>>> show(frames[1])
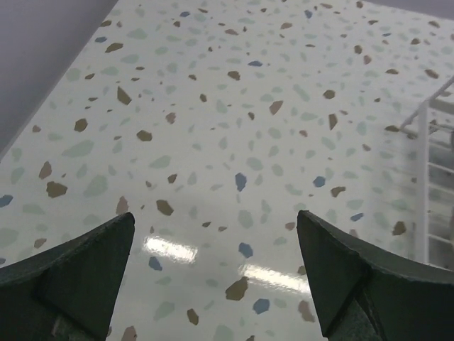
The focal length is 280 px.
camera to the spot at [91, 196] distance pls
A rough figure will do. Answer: 28 centimetres
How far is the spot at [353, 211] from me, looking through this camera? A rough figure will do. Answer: 30 centimetres
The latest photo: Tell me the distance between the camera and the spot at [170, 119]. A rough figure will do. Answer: 33 centimetres
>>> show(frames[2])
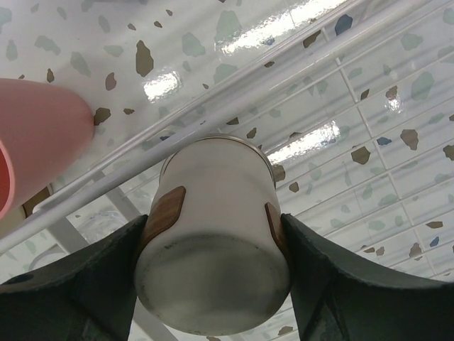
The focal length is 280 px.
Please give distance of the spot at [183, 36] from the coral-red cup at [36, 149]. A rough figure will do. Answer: 12 centimetres
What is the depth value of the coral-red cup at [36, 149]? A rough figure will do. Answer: 15 centimetres
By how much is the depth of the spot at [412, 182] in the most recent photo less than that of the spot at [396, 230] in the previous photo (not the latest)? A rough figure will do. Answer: 5 centimetres
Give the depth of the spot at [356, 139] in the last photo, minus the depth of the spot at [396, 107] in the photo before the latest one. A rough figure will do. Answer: -14 centimetres
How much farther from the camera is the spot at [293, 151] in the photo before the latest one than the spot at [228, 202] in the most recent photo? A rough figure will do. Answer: 21 centimetres
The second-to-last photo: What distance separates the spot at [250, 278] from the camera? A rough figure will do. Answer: 26 centimetres
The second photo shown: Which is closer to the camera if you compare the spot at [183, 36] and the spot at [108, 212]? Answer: the spot at [183, 36]
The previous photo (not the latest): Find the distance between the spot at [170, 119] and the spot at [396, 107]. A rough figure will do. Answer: 30 centimetres
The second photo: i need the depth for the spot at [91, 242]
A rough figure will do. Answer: 27 centimetres
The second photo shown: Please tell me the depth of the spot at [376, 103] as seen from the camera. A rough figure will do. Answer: 21 centimetres
